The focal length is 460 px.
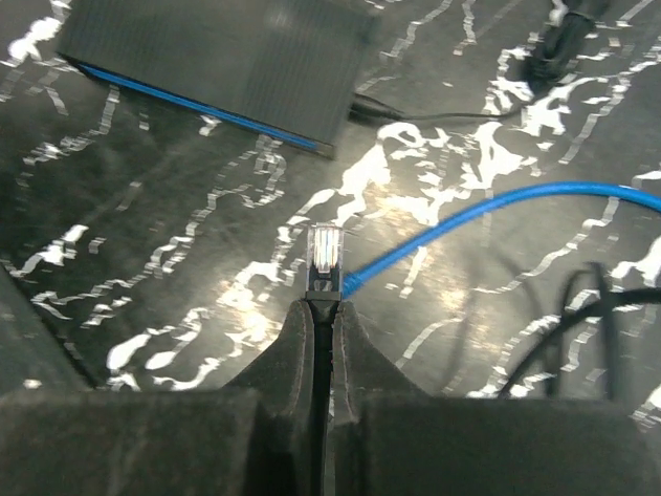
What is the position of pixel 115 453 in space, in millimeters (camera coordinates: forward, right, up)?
(32, -15, -14)

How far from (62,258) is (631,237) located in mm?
302

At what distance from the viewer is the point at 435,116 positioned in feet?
0.79

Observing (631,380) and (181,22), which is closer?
(181,22)

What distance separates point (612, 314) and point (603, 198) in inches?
2.43

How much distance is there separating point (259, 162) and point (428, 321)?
4.81 inches

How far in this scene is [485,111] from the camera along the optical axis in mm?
239

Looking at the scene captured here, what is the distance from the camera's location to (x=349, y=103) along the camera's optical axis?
0.21 m

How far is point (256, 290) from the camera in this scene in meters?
0.24

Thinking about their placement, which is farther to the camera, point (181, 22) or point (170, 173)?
point (170, 173)

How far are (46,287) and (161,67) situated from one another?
12.9 cm

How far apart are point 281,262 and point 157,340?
0.08m

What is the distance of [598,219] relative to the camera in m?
0.24

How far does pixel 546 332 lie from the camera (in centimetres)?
23.9

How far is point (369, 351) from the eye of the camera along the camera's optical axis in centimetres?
10.0

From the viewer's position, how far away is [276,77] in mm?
213

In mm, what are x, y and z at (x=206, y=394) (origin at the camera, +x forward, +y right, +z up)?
(34, -9, -11)

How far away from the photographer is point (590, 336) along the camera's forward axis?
0.24 meters

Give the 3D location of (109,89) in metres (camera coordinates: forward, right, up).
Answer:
(0.238, -0.116, 0.083)

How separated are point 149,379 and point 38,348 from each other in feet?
0.20
